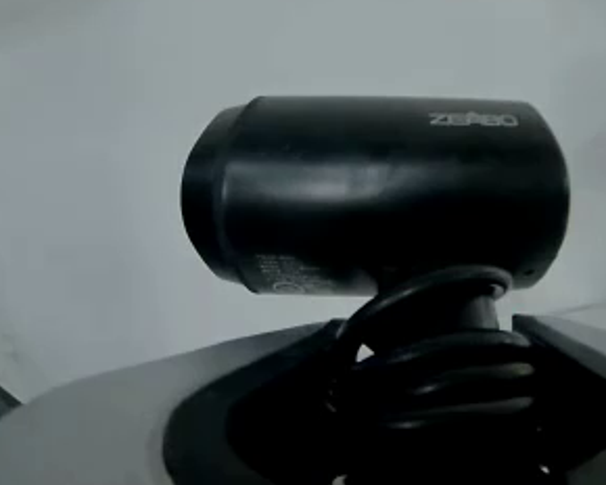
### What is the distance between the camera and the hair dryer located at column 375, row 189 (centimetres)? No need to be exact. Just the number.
10

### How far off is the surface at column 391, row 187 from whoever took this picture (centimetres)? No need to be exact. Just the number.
9

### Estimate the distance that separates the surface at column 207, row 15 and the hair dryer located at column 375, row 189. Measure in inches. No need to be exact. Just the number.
21

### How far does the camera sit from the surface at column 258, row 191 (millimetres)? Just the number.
109

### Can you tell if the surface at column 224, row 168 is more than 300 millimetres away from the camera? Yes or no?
No.

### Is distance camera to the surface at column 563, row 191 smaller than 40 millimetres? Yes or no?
No.

